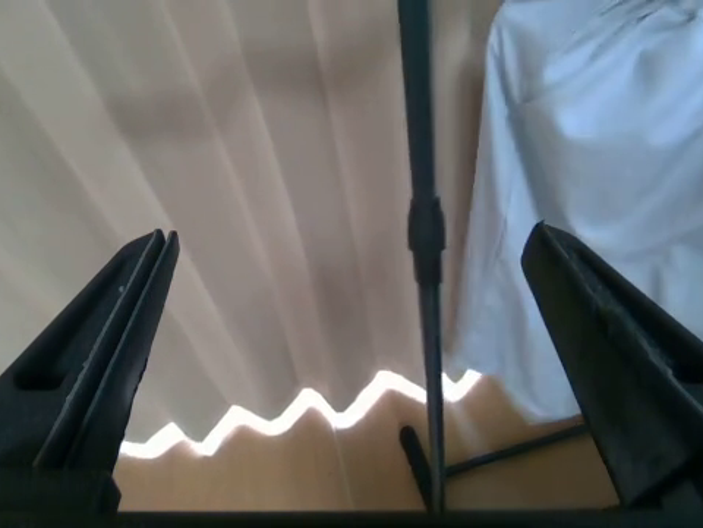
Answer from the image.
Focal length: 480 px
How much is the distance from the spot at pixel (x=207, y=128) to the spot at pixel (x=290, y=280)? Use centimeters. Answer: 26.7 cm
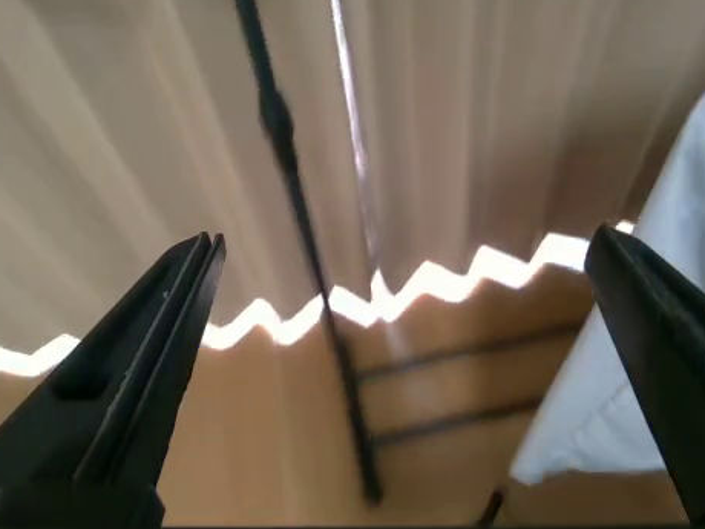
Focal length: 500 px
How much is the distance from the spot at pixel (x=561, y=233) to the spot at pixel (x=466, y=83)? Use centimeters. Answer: 47.9 cm
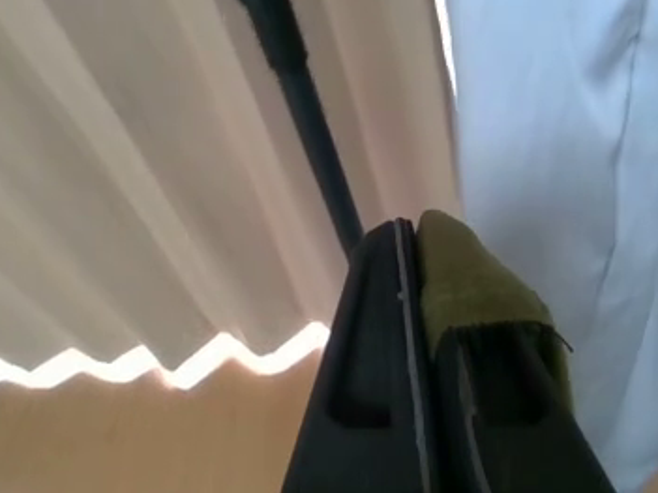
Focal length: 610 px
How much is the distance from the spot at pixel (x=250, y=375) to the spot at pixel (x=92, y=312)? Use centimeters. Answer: 28.7 cm
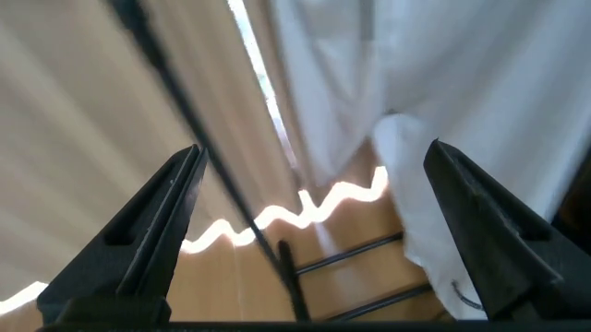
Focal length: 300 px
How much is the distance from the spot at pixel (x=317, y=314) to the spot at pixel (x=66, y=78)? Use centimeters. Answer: 75.5 cm
